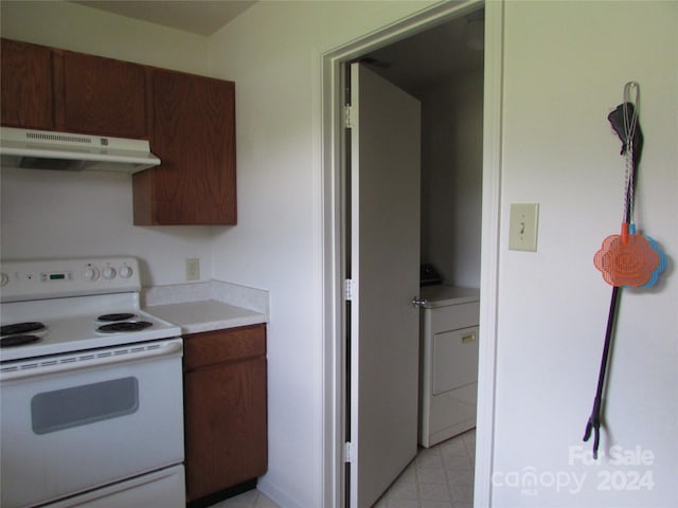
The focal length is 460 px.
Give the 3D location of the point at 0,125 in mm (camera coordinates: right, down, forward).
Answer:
(-1314, -500, 1769)

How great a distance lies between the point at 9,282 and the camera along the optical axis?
1.97m

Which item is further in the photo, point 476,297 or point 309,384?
point 476,297

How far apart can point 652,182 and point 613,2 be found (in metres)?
0.42

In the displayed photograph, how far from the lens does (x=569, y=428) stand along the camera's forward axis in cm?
114

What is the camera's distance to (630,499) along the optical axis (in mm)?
1039

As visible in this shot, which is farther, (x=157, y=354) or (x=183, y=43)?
(x=183, y=43)

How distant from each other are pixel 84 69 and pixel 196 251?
3.43 feet

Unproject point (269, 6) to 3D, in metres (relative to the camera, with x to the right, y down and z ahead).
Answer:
(-0.31, -1.12, 2.06)

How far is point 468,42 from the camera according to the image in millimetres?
2490

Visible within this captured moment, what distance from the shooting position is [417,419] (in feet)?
8.70

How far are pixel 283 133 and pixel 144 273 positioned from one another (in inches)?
42.7

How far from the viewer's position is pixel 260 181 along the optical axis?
2.20 metres

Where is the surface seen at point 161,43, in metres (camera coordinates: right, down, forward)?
(-0.94, -1.11, 2.41)

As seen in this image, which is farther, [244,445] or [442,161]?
[442,161]

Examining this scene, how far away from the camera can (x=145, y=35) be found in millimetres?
2354

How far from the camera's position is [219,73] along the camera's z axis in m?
2.48

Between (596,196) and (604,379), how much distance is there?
43 cm

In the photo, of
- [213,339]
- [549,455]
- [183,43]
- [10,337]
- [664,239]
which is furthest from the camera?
[183,43]

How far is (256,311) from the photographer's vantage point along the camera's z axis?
2.23m

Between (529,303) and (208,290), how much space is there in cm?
189

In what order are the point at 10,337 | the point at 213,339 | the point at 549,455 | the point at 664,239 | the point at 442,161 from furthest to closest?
the point at 442,161
the point at 213,339
the point at 10,337
the point at 549,455
the point at 664,239

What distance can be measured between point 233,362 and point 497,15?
1.71 metres
